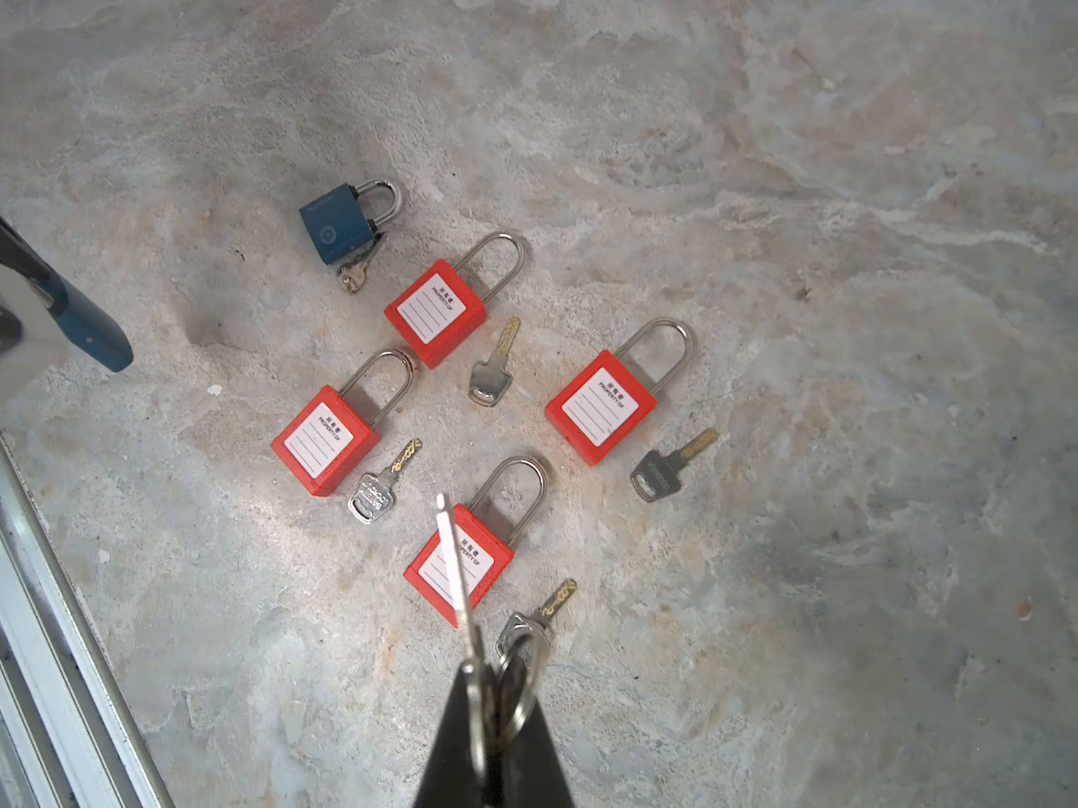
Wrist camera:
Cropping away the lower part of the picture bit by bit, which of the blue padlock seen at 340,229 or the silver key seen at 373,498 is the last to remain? The blue padlock
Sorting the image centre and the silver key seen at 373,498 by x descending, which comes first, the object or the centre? The centre
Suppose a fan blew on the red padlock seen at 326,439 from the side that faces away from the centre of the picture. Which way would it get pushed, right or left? Right
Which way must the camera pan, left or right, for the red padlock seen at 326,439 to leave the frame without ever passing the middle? Right
